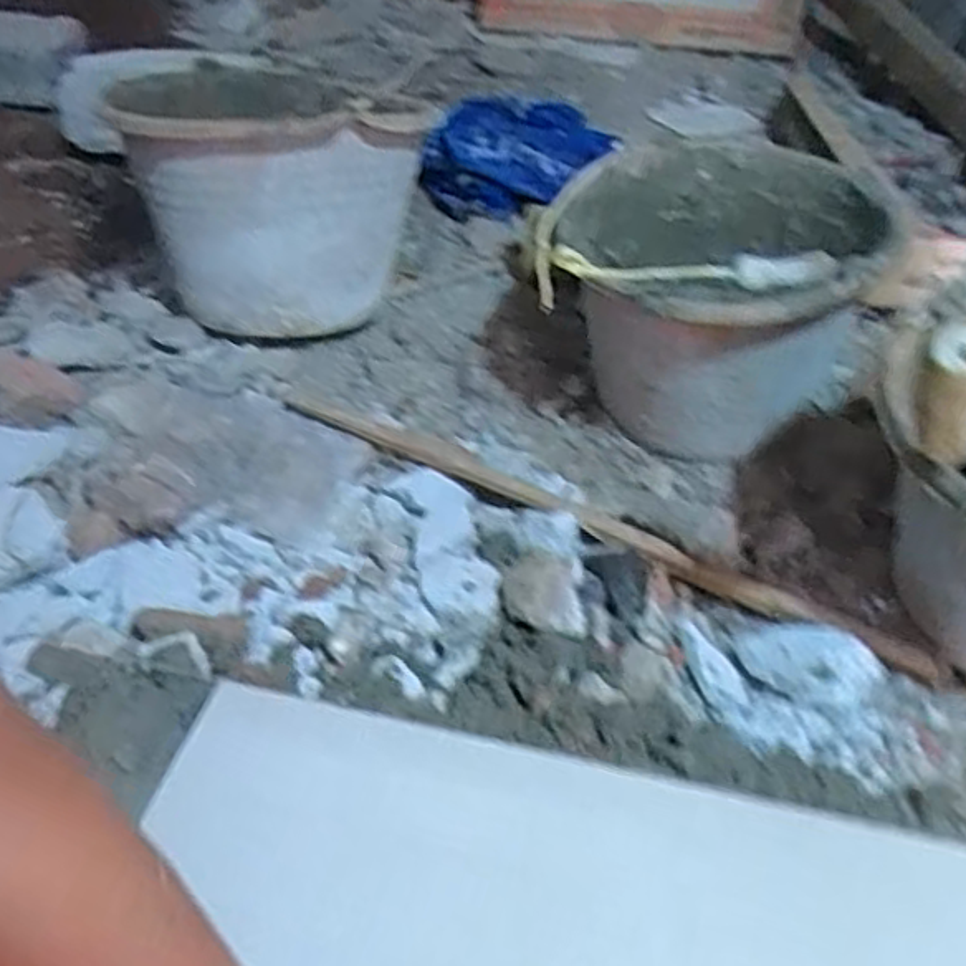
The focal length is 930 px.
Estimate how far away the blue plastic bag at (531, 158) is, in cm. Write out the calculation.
Edge pixels: (425, 144), (620, 142)
True span: about 24.6 cm
Apparent span = sqrt((620 - 425)^2 + (144 - 142)^2) = 195 px
Distance = focal length * true span / apparent span = 930 * 24.6 / 195 = 117.3 cm
